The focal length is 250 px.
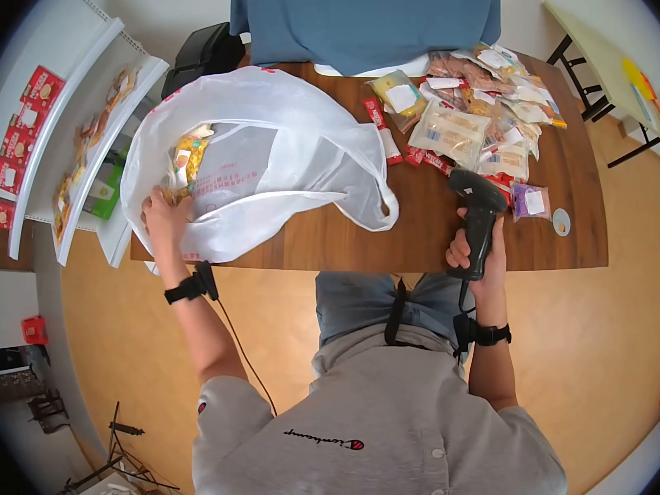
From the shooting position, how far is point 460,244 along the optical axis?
0.348 metres

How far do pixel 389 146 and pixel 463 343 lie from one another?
0.382m

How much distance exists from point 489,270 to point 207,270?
469 mm

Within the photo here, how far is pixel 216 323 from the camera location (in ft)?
1.273

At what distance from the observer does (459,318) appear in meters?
0.390

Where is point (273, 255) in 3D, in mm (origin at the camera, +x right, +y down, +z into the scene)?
(-101, 14, 444)

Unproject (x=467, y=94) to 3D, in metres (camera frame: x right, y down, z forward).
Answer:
(0.245, -0.279, 0.346)

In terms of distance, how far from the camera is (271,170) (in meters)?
0.448

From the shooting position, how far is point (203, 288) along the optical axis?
0.392 metres

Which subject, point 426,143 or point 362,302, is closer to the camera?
point 426,143

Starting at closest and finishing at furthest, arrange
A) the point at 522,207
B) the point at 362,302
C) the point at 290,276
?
the point at 522,207
the point at 362,302
the point at 290,276

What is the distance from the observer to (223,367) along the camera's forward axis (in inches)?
13.94

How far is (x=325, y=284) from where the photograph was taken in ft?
1.915

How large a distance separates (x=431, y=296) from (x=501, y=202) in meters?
0.332

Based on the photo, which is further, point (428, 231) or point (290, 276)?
point (290, 276)

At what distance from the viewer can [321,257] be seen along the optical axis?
0.432m

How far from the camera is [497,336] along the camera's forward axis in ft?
1.104

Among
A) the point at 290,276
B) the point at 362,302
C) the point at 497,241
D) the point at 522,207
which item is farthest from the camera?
the point at 290,276

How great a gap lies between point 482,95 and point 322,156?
1.086 ft

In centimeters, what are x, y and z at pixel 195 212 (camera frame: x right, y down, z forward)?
(-27.4, -7.0, 45.9)

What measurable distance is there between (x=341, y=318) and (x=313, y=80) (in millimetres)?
526

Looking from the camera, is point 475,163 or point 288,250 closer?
point 475,163

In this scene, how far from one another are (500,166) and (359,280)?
39.2 centimetres
